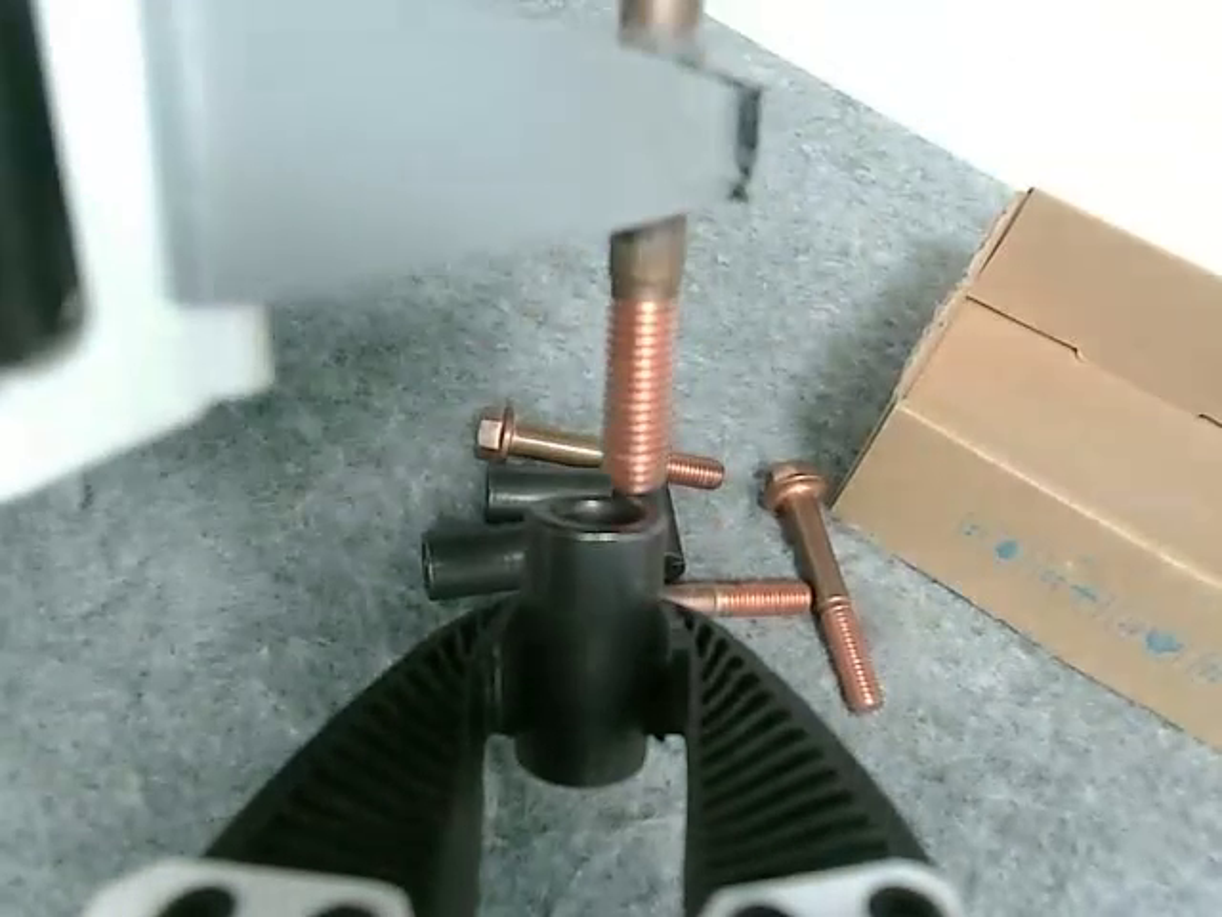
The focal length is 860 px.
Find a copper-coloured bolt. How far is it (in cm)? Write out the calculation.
Position in the image: (795, 488)
Opposite edges: (782, 465), (881, 703)
Apparent size = √((881 − 782)² + (703 − 465)²) = 258 px
Physical size ≈ 7.2 cm
Depth = focal length × physical size / apparent size = 860 × 7.2 / 258 = 24.0 cm
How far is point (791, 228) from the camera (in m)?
0.368
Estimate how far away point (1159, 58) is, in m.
0.373
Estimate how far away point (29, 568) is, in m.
0.202
